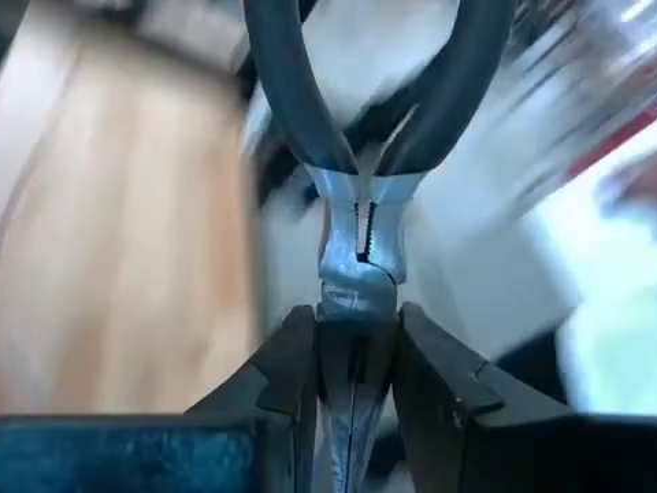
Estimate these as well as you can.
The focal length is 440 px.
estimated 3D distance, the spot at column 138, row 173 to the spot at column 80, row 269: 0.132m
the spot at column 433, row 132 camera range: 0.084m
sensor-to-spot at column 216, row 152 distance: 0.544m
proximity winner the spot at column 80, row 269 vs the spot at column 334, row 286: The spot at column 334, row 286
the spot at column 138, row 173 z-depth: 0.458m
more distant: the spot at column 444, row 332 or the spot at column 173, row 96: The spot at column 173, row 96
